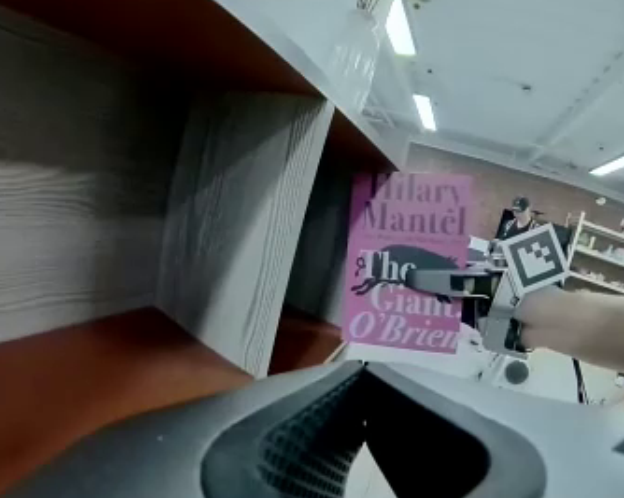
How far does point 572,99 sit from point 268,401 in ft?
11.27

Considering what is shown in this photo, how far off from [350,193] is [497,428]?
1.259ft

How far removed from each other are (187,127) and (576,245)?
4839mm

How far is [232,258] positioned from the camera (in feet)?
0.66

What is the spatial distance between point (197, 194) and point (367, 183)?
232 millimetres

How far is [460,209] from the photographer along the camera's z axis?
0.33 m

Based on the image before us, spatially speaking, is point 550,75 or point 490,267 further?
point 550,75

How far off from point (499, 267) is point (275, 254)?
0.841 feet

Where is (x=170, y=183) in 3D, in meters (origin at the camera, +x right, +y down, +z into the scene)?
(-0.121, -0.053, 0.230)

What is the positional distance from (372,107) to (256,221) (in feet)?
14.30

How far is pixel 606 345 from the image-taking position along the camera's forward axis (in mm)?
212

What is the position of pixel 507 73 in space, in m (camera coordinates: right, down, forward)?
(1.821, -1.693, 1.992)

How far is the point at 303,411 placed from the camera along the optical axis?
0.259ft

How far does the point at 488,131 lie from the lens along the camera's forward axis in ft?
10.96

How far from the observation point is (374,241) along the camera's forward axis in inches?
14.73

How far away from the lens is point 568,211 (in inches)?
122.68

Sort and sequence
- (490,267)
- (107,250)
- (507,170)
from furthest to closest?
1. (507,170)
2. (490,267)
3. (107,250)

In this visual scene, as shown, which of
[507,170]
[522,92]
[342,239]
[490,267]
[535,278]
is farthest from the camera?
[507,170]

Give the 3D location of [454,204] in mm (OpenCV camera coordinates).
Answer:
(183, -57, 329)

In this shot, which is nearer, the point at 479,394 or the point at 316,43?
the point at 479,394

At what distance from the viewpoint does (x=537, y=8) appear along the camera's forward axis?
3.730 ft

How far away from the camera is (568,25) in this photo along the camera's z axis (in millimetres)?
1102

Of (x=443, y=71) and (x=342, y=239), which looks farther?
(x=443, y=71)
